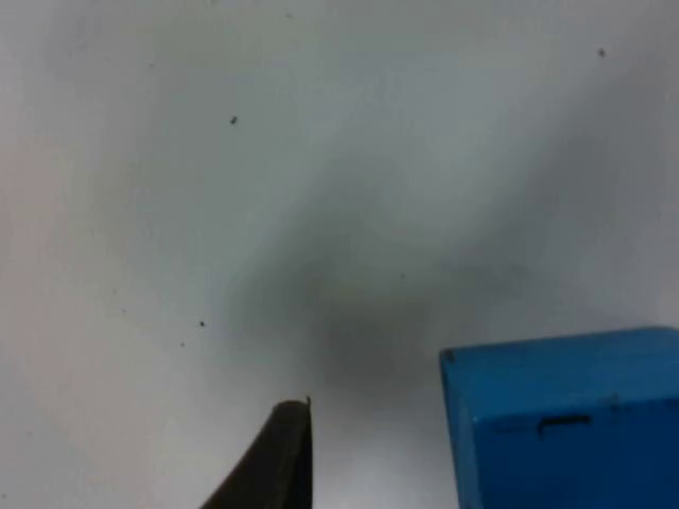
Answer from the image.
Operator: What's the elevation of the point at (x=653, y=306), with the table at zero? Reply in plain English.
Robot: The point at (x=653, y=306) is 0.0 cm above the table.
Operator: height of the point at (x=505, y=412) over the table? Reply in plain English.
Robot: Measured up from the table, the point at (x=505, y=412) is at 4.9 cm.
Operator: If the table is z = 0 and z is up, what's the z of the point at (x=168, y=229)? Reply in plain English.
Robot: Relative to the table, the height of the point at (x=168, y=229) is 0.0 cm.
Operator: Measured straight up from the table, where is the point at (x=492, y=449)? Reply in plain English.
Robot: Relative to the table, the height of the point at (x=492, y=449) is 5.0 cm.
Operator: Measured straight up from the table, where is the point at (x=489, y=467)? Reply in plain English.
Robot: The point at (x=489, y=467) is 5.0 cm above the table.
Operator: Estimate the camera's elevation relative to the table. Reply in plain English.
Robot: The lens's height over the table is 14.8 cm.
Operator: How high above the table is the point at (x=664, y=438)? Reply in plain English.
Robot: Measured up from the table, the point at (x=664, y=438) is at 5.1 cm.
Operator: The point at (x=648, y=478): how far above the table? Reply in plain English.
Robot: The point at (x=648, y=478) is 5.1 cm above the table.
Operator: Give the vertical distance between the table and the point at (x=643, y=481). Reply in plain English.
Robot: The point at (x=643, y=481) is 5.1 cm above the table.
